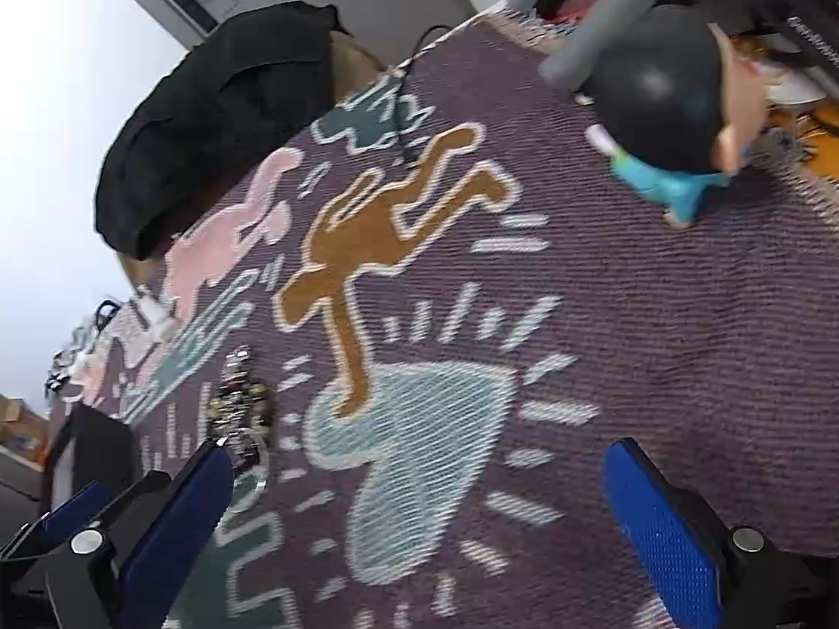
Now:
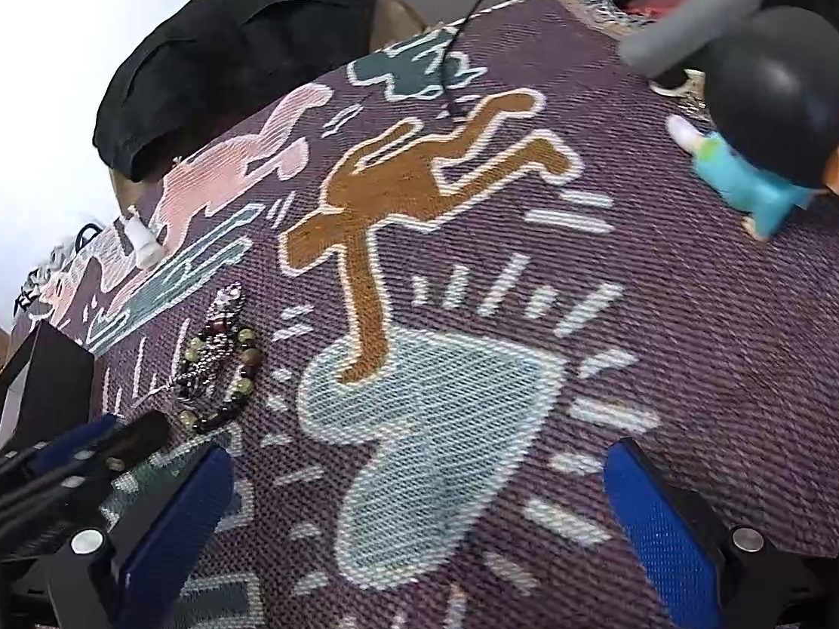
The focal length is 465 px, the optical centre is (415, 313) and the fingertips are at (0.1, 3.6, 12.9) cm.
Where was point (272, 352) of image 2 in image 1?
[281, 401]
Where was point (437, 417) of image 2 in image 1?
[415, 435]
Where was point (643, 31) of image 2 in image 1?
[564, 43]
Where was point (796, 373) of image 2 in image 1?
[722, 348]
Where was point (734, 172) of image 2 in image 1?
[643, 172]
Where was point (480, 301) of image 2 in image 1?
[441, 330]
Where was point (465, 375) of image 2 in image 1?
[433, 397]
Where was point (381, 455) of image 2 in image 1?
[374, 474]
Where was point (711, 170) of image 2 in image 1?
[627, 172]
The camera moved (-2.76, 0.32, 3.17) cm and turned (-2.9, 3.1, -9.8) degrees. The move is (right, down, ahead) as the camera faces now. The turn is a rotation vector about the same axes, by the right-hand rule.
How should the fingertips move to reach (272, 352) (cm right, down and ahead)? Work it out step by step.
Same point in image 1: (281, 401)
Lens distortion: too large to triangulate
Estimated depth: about 23.2 cm
Right of the camera: about -7.4 cm
Down from the camera: about 2.0 cm
From the fingertips = (right, down, depth) - fingertips = (-7.4, 2.0, 23.2) - (0.1, 3.6, 12.9) = (-7.5, -1.6, 10.3) cm
Between the fingers? no
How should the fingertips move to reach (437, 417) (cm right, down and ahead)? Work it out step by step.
Same point in image 1: (415, 435)
Lens distortion: small
Corrected for the turn = (415, 435) rotated by (2.9, -3.1, 9.8) degrees = (371, 407)
Shift in x = 371 - 437 = -66 px
Pixels from centre = 371 - 415 = -44 px
Depth = (focal length * move right - pixels from centre * move ahead) / shift = (465 * (-2.76) - (-44) * 3.17) / (-66) = (-1283.4 - (-139.48)) / (-66) = -1143.92 / (-66) = 17.3 cm
Right of the camera = (x - centre x) * depth / focal length = (437 - 415) * 17.3 / 465 = 0.8 cm
Down from the camera = (y - centre y) * depth / focal length = (417 - 313) * 17.3 / 465 = 3.9 cm
From the fingertips = (right, down, depth) - fingertips = (0.8, 3.9, 17.3) - (0.1, 3.6, 12.9) = (0.7, 0.3, 4.4) cm
Between the fingers? no
